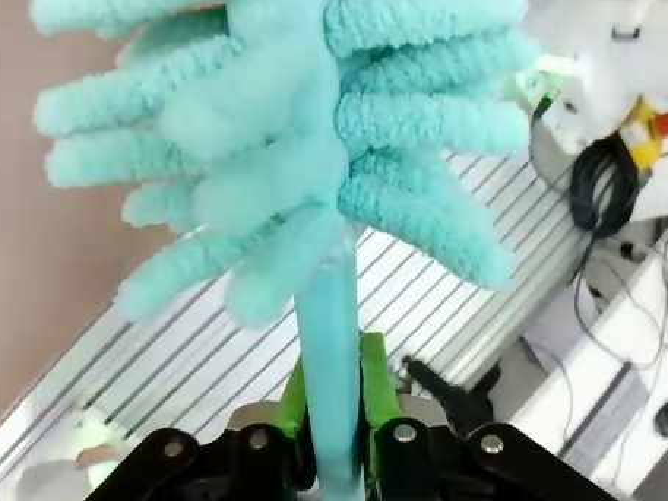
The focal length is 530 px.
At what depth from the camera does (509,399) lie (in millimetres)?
697

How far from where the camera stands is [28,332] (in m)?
0.33

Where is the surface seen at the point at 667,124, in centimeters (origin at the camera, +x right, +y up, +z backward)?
(47.4, 17.7, -63.7)

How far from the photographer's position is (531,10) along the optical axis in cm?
56.7

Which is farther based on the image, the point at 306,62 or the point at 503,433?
the point at 503,433

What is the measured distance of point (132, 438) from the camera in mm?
546

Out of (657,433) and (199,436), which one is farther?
(657,433)

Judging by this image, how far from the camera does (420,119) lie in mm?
86

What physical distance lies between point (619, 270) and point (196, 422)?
0.63 m

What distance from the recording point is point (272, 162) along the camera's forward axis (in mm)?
80

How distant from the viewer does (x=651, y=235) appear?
0.73 m

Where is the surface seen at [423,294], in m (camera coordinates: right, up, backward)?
(0.111, -0.055, -0.653)

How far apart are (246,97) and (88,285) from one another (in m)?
0.31

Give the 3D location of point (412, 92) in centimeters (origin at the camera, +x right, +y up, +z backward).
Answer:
(1.4, 2.7, -8.8)

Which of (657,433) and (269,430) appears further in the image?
(657,433)

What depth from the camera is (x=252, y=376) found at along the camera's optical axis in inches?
23.05

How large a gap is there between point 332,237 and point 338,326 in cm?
2.1

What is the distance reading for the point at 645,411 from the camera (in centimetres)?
84.7

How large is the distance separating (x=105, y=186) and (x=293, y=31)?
290mm

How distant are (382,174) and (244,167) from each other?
26 mm

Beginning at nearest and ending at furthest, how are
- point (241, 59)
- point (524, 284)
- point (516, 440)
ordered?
1. point (241, 59)
2. point (516, 440)
3. point (524, 284)

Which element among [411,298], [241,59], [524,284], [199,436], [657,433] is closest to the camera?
[241,59]
